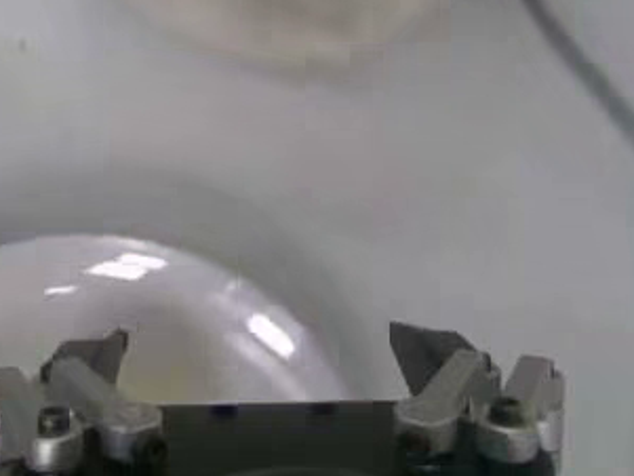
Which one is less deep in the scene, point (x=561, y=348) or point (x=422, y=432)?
point (x=422, y=432)
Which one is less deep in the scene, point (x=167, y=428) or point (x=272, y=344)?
point (x=167, y=428)
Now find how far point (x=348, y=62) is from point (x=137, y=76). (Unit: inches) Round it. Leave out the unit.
5
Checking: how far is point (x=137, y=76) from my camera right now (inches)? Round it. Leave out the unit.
16
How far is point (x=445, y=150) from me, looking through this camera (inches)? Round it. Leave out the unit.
18
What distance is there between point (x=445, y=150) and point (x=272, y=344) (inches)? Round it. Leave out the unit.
7
